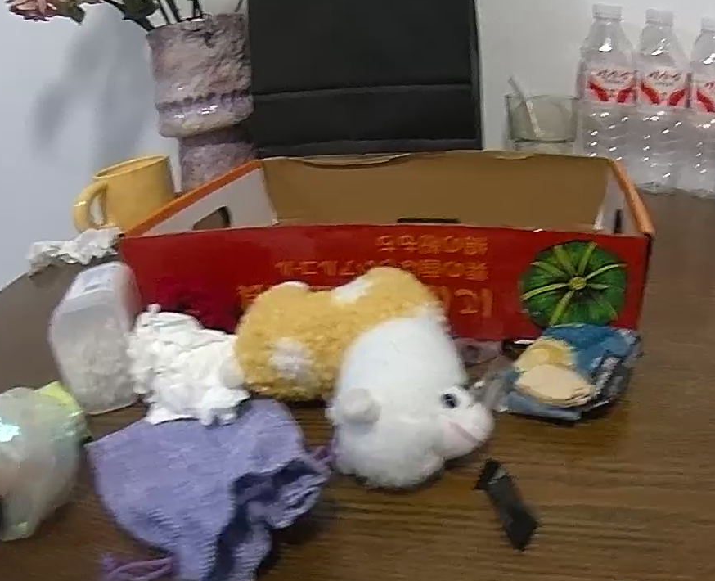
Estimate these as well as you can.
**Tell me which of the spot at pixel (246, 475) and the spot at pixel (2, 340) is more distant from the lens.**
spot at pixel (2, 340)

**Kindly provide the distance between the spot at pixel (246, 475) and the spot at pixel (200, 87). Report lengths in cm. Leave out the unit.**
61.3

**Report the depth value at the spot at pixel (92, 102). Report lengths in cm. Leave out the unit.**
88.3

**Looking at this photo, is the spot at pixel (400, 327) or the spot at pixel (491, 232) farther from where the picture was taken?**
spot at pixel (491, 232)

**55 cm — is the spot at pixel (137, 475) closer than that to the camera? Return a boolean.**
True

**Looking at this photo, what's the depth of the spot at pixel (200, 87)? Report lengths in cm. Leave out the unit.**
70.1

